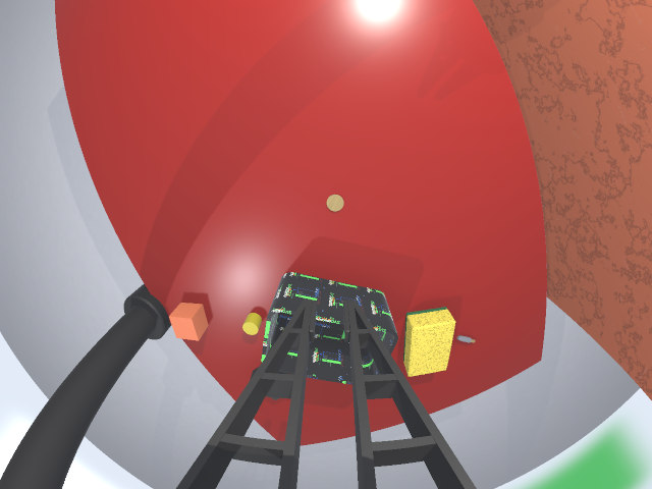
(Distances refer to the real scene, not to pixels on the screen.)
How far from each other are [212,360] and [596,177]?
0.74 meters

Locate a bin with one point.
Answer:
(328, 335)

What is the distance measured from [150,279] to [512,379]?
1.88 meters

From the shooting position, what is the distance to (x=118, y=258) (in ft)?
3.36

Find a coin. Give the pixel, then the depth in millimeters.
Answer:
[335, 203], 318 millimeters

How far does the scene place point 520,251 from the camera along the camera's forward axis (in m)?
0.34

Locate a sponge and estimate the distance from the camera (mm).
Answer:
(428, 340), 341 mm

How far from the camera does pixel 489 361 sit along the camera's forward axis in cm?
41.0

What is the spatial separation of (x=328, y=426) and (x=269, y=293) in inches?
13.31

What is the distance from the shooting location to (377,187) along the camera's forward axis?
31.3cm

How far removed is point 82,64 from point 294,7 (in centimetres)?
36.6

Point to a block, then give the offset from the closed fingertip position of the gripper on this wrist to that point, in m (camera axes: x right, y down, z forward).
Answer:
(188,321), offset (-0.196, 0.079, 0.210)

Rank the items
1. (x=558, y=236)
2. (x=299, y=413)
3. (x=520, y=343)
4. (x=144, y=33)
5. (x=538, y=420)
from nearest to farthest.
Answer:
(x=299, y=413), (x=144, y=33), (x=520, y=343), (x=558, y=236), (x=538, y=420)

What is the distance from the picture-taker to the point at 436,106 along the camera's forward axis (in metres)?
0.28

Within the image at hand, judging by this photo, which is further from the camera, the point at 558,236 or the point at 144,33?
the point at 558,236

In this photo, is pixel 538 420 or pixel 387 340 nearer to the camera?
pixel 387 340

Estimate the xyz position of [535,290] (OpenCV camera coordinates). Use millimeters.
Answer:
(357, 79, 359)

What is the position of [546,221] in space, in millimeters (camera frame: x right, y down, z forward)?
(520, -54, 486)

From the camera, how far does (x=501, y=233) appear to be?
32.7cm

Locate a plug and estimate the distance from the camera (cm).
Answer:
(466, 339), 38.0 cm

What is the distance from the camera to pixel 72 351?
4.329 ft

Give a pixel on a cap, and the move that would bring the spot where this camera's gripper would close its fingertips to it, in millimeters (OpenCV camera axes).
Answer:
[252, 324], offset (-104, 81, 225)

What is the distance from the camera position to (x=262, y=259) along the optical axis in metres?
0.35
